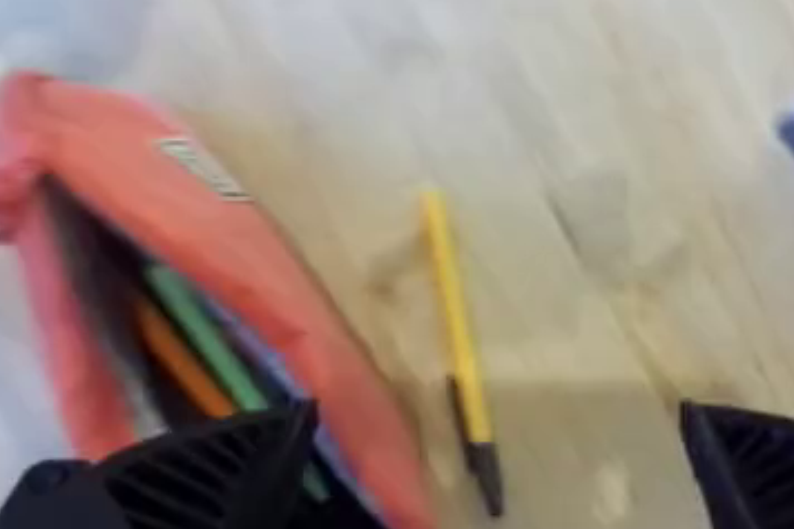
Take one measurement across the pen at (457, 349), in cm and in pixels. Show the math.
Real size ≈ 14.5 cm
Endpoints: (424, 194), (493, 517)
Size in pixels = √((493 - 424)² + (517 - 194)²) = 330 px
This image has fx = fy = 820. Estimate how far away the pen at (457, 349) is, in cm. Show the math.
Depth = focal length × real size / size in pixels = 820 × 14.5 / 330 = 36.0 cm
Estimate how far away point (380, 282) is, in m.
0.359
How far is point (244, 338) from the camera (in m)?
0.317
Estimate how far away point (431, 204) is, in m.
0.356
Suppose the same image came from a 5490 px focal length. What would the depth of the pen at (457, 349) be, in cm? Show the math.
Depth = focal length × real size / size in pixels = 5490 × 14.5 / 330 = 241.2 cm
